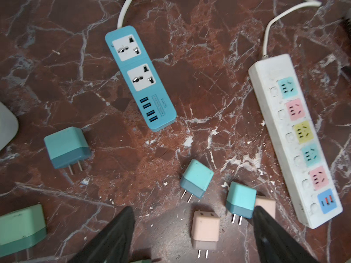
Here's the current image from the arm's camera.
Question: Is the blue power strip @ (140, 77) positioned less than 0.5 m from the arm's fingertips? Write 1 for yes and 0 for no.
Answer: 1

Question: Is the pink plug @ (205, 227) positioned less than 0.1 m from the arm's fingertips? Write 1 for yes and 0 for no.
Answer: 0

